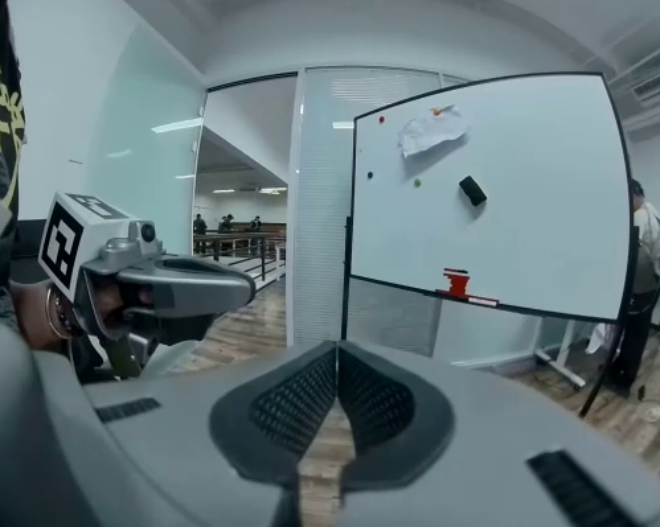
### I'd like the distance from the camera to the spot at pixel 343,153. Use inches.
roughly 45.9in

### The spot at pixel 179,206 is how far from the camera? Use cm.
roughly 127.0cm

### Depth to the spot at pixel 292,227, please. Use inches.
roughly 50.0in

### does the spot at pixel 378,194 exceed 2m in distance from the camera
no

